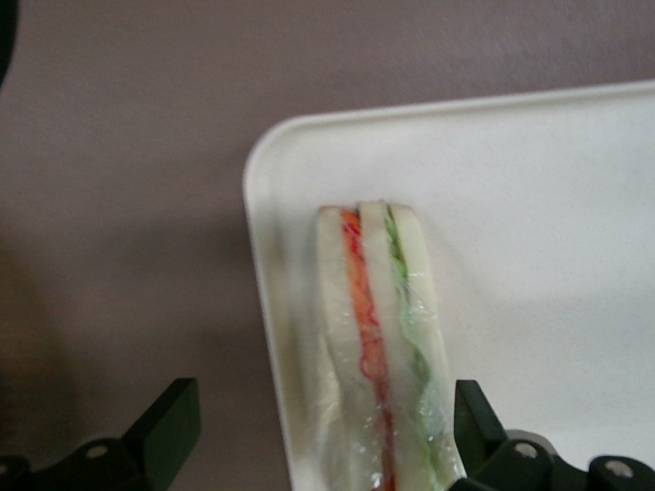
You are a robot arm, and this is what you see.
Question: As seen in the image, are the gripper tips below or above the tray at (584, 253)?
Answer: Below

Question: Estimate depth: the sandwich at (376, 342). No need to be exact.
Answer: 7 in

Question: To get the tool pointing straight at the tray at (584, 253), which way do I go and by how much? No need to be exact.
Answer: Right 5 in, then up 2 in

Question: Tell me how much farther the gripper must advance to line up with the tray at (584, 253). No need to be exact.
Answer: 2 in

